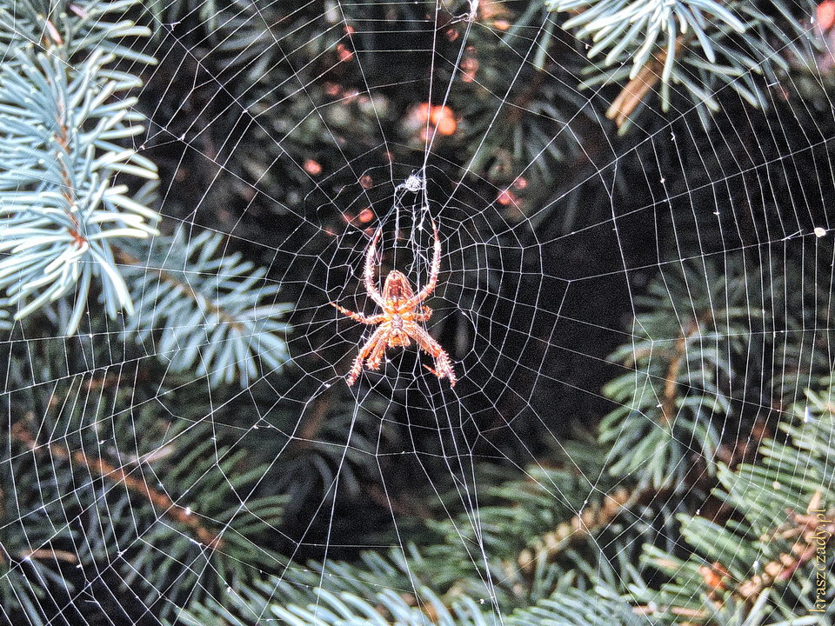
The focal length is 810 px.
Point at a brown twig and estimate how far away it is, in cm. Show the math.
Position in the image: (126, 481)
Edges: (13, 425), (222, 540)
Size in pixels = sqrt((222 - 13)**2 + (540 - 425)**2) = 239 px
Real size ~ 6.0 cm
Distance = focal length * real size / size in pixels = 810 * 6.0 / 239 = 20.3 cm
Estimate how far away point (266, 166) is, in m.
0.212
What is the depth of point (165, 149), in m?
0.207
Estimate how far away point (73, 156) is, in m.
0.168
